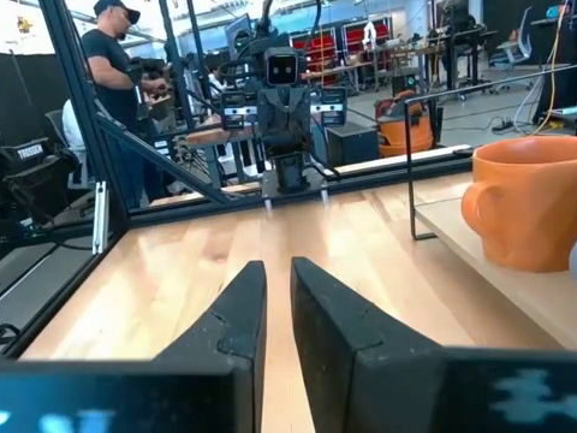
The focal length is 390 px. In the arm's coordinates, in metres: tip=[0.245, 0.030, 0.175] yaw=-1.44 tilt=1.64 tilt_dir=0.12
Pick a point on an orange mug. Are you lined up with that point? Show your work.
Orange mug: pixel (537, 197)
Where the gripper would land if lowered straight down: below the image
Gap right in the image ≈ 0.209 m
Gap up in the image ≈ 0.185 m
Image right, in the arm's axes = (cos(yaw), sin(yaw)) = (cos(-1.44), sin(-1.44)) = (0.130, -0.991)
Image up, in the arm's axes = (-sin(yaw), cos(yaw)) = (0.991, 0.130)
Move = gap right × image right + gap up × image up = 0.209 × (0.130, -0.991) + 0.185 × (0.991, 0.130) = (0.211, -0.183) m
New position = tip + move = (0.245, 0.030) + (0.211, -0.183) = (0.456, -0.153) m
Distance to move = √(0.211² + (-0.183)²) = 0.279 m
Lined up (within 0.02 m)? 0.279 ≥ 0.02, so no
